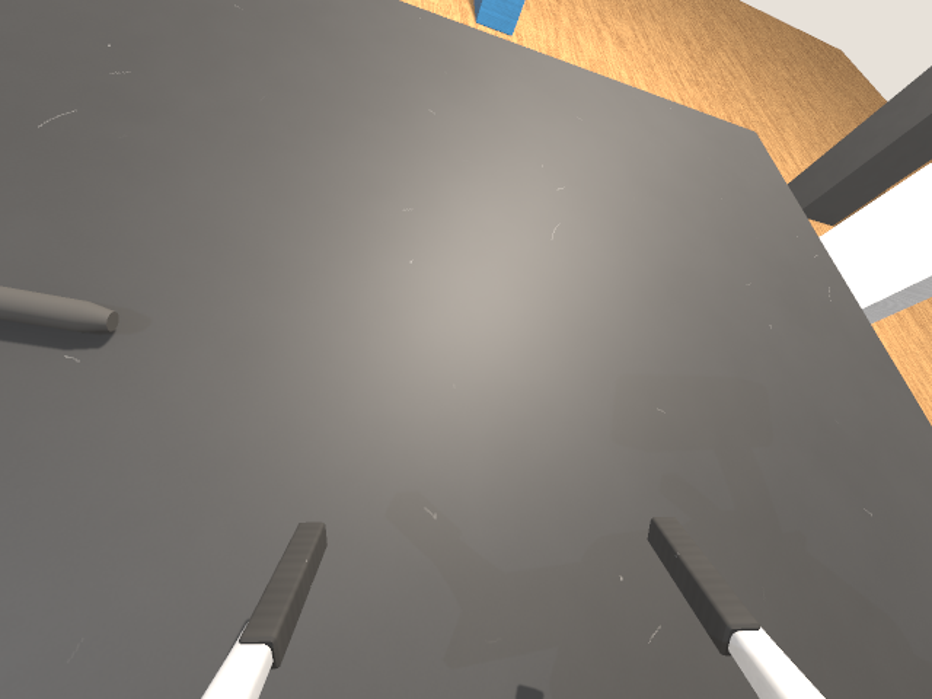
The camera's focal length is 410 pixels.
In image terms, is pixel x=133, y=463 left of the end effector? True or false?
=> true
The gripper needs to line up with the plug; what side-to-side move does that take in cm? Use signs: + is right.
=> -12.2
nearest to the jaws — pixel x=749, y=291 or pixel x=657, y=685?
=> pixel x=657, y=685
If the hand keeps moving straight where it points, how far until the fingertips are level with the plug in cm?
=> 3.6
